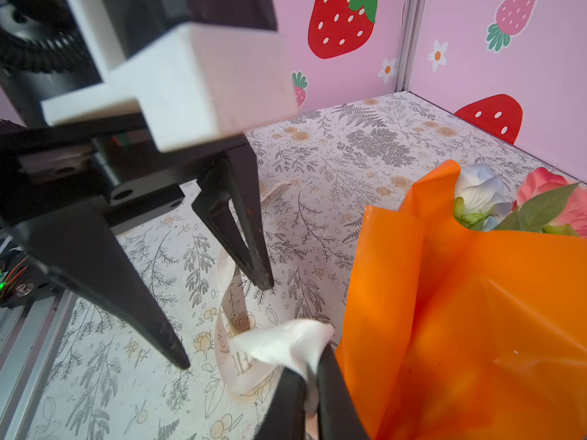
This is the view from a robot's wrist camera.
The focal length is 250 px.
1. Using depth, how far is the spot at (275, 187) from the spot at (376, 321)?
0.307 meters
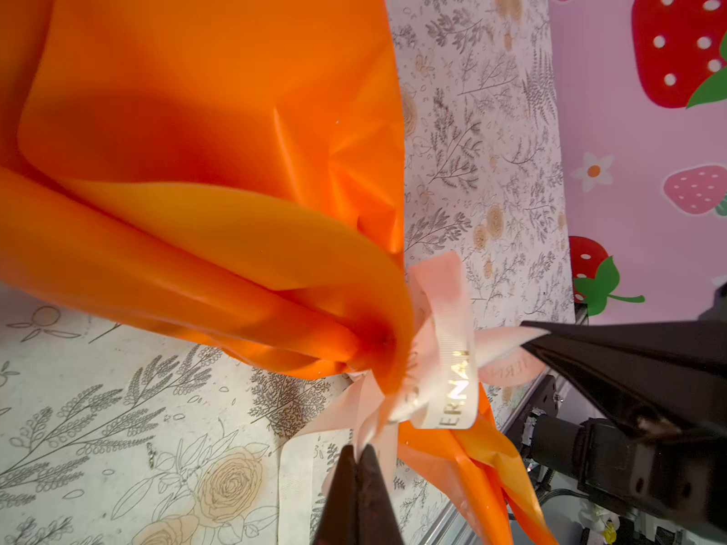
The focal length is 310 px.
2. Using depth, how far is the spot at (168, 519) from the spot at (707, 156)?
0.714 meters
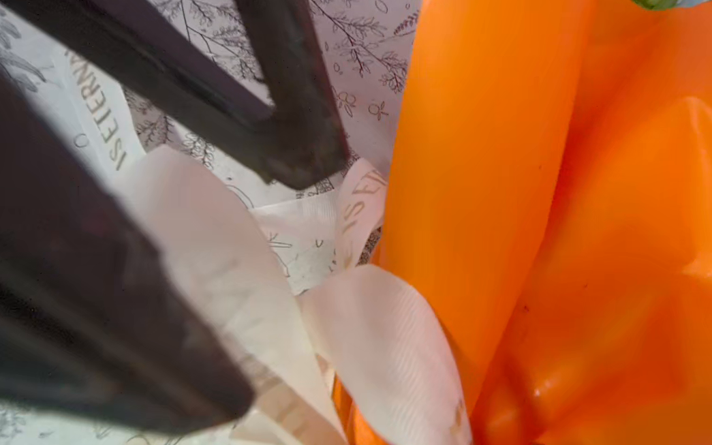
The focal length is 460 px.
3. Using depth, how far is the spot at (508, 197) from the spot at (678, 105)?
0.083 meters
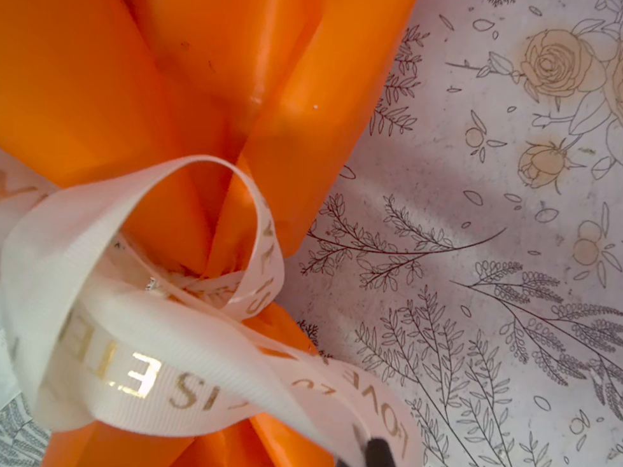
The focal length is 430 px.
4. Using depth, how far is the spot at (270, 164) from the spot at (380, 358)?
0.096 meters
